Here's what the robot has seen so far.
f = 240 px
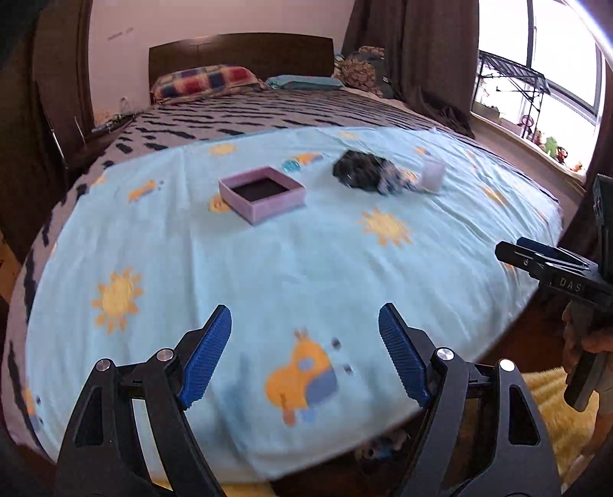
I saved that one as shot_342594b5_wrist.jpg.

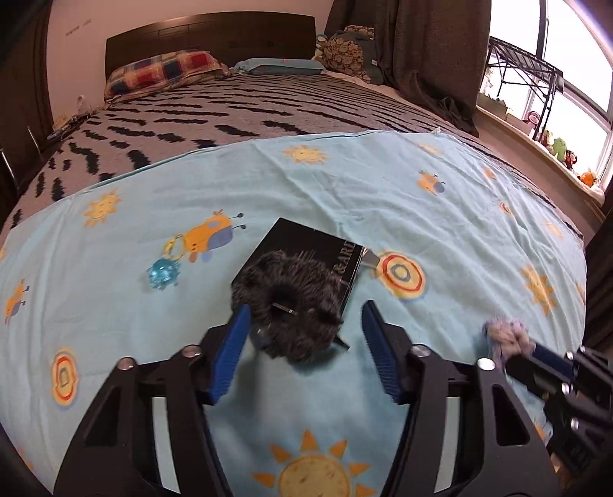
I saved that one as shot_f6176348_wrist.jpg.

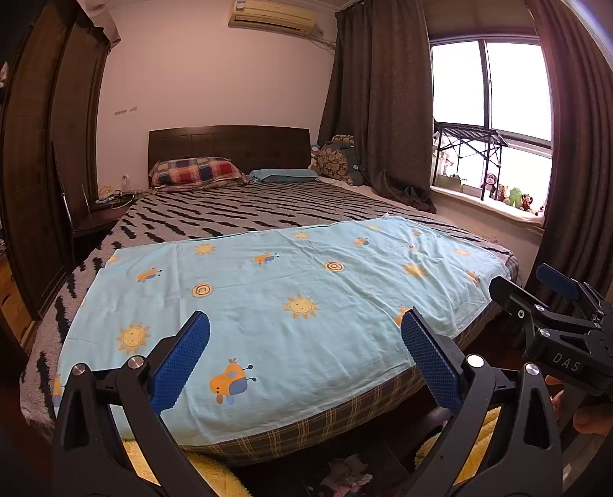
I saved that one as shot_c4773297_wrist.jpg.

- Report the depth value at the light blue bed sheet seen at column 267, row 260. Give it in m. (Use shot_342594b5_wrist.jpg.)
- approximately 0.207 m
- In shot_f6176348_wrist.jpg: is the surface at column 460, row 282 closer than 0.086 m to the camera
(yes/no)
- no
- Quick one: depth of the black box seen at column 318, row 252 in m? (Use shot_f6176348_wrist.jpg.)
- approximately 0.163 m
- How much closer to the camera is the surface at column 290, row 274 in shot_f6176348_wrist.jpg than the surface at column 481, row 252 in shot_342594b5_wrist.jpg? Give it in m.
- 0.092 m
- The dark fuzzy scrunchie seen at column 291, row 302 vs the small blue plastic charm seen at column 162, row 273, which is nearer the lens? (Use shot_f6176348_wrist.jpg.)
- the dark fuzzy scrunchie
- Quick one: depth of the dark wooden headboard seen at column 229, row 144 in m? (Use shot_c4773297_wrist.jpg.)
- approximately 1.803 m
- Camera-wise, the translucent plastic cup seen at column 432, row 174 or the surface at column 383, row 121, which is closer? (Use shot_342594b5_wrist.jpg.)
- the translucent plastic cup seen at column 432, row 174
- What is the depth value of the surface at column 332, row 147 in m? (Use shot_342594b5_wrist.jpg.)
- approximately 0.434 m
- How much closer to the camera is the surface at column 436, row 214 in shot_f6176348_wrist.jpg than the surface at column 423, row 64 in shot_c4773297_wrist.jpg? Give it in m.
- 0.810 m
